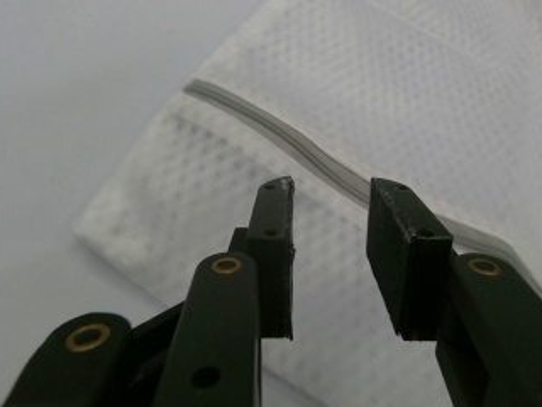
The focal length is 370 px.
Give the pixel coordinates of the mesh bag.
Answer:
(478, 109)

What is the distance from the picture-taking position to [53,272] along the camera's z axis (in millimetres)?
133

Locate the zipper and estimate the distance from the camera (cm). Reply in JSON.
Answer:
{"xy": [315, 156], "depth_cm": 16.3}

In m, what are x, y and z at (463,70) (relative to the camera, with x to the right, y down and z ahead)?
(0.108, -0.075, 0.199)

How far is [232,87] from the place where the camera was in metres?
0.171

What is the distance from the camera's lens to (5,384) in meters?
0.121

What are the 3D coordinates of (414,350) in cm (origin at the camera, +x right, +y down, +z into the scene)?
(5.6, 5.7, 13.9)

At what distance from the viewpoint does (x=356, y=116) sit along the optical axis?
176 mm

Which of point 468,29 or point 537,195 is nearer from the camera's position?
point 537,195

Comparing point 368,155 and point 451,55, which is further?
point 451,55

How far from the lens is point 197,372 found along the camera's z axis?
0.050m

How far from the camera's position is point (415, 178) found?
0.555 feet

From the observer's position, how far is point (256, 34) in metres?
0.184

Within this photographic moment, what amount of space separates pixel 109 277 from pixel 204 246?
35mm

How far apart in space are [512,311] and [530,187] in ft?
0.506

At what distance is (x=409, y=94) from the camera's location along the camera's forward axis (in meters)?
0.187

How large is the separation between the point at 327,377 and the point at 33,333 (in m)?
0.102

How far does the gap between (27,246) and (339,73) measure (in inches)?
6.05

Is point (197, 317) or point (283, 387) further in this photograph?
point (283, 387)
